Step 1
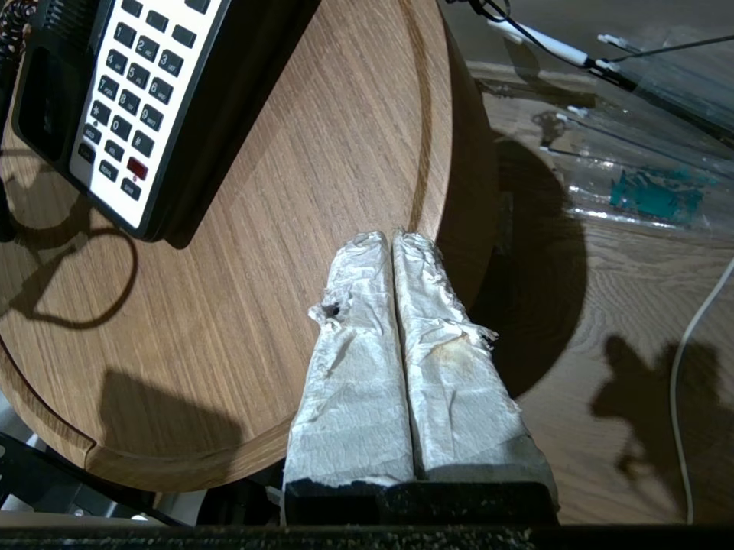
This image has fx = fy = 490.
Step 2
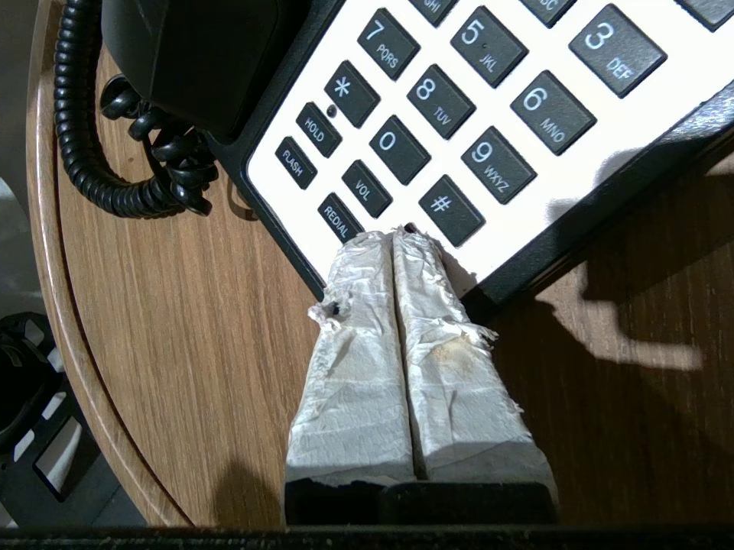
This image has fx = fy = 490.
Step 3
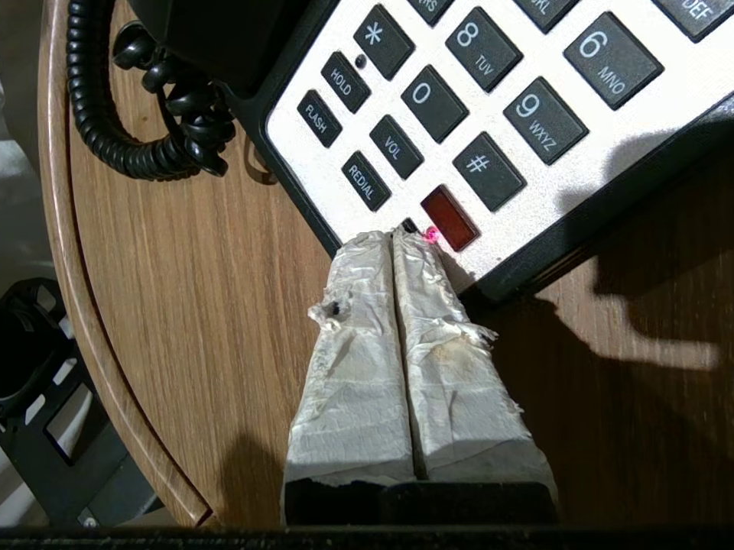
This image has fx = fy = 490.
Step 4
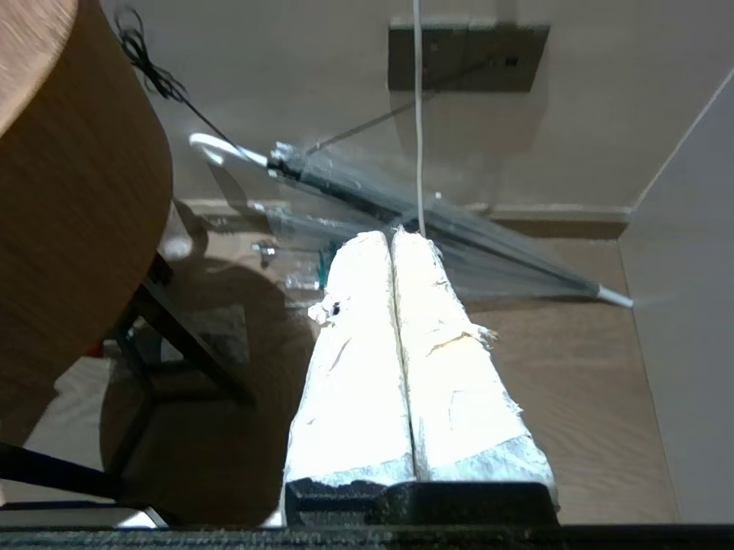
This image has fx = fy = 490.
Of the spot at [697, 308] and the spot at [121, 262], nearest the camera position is the spot at [121, 262].
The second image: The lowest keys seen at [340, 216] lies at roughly 0.150 meters from the camera.
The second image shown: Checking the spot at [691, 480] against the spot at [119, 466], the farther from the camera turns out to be the spot at [119, 466].
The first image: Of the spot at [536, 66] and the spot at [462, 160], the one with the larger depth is the spot at [536, 66].
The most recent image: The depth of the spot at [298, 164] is 0.719 meters.
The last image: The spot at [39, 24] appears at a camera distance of 0.275 meters.
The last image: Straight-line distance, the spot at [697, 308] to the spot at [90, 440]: 0.903 meters.
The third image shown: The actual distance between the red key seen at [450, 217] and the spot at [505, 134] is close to 0.023 meters.
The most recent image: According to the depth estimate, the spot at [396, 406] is 0.080 meters from the camera.
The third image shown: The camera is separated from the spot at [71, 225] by 0.260 meters.
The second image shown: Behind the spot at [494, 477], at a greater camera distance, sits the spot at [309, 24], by 0.072 meters.
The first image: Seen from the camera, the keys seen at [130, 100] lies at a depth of 0.267 meters.
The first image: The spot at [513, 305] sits 0.822 meters from the camera.
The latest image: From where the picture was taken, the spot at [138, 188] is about 0.340 meters away.
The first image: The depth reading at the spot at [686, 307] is 0.724 meters.
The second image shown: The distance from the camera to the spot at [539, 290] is 0.151 meters.
